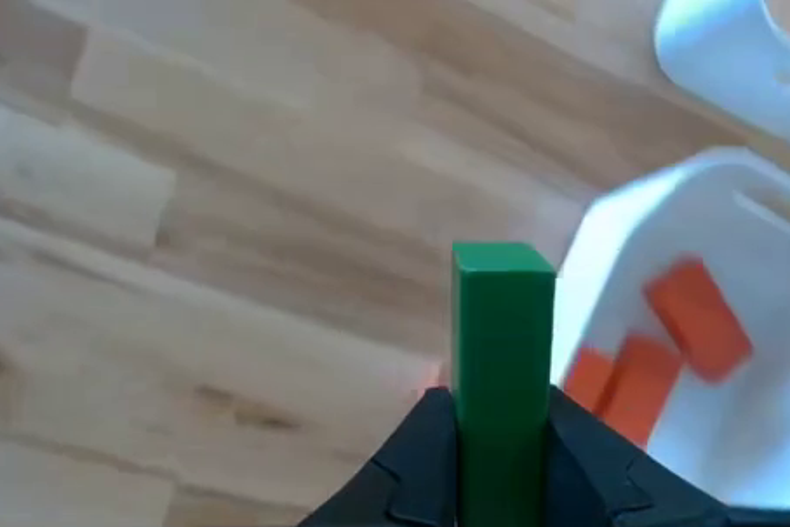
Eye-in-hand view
- Would moving the gripper leftward in the image take it from the orange-red block near column 686, row 298 toward the green block near column 503, row 279?
- Yes
- If the camera's far clipping plane were pulled steadily inward, which of the green block near column 503, row 279 or the orange-red block near column 686, row 298 would get clipped first?
- The orange-red block
- If this image were projected onto a thin translucent screen, which side of the orange-red block near column 686, row 298 would the green block near column 503, row 279 seem to be on, right or left, to someone standing behind the screen?
- Right
- Suppose someone stood far beyond both objects, looking straight back toward the camera. Which would be farther from them, the orange-red block near column 686, row 298 or the green block near column 503, row 279?
- The green block
